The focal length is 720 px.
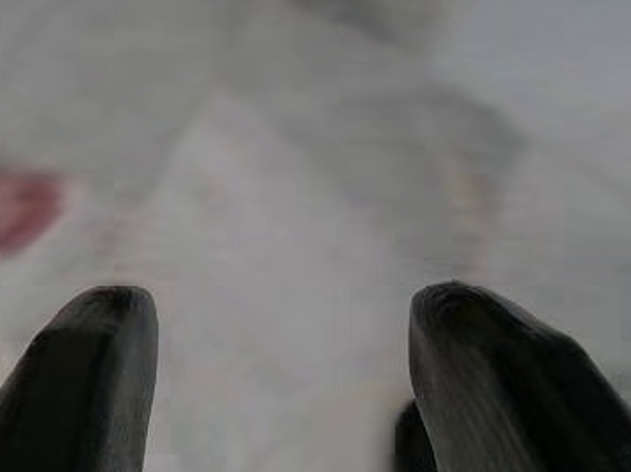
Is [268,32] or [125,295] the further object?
[268,32]

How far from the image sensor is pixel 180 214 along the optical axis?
76.5 centimetres

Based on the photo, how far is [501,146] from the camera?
815 mm

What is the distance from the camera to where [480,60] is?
83.7 cm

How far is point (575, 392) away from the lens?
0.071 m

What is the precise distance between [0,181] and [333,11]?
42.3cm

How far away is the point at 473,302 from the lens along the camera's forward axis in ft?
0.298

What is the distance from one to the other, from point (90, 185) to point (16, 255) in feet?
0.371

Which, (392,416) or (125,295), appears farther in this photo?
(392,416)

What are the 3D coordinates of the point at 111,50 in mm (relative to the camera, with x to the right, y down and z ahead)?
(-237, -217, 811)

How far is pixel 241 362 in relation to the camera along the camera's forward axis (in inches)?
27.22

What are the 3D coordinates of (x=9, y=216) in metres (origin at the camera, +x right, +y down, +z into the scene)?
(-0.336, -0.022, 0.751)

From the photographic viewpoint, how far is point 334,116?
805 millimetres

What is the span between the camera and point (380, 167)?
79.4 centimetres

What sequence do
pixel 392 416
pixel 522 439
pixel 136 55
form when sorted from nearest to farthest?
1. pixel 522 439
2. pixel 392 416
3. pixel 136 55

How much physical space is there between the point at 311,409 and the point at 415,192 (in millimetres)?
266

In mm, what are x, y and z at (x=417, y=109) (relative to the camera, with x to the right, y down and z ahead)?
(111, -140, 816)

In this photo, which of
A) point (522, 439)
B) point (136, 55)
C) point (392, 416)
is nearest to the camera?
point (522, 439)

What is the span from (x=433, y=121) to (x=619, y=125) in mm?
210

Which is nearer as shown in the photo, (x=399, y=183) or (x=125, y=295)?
(x=125, y=295)

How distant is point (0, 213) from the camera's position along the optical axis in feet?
2.457

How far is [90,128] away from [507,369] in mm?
779

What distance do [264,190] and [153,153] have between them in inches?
5.18
